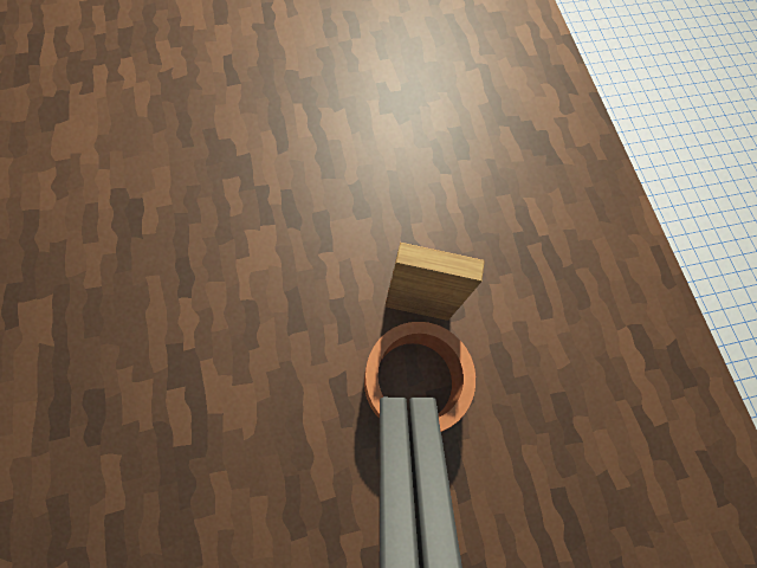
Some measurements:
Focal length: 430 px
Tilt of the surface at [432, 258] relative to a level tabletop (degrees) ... 0
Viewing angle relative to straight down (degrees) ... 19
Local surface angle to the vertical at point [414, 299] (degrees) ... 0
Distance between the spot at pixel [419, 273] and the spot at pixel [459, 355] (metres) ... 0.094
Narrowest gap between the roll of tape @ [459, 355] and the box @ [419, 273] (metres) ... 0.020
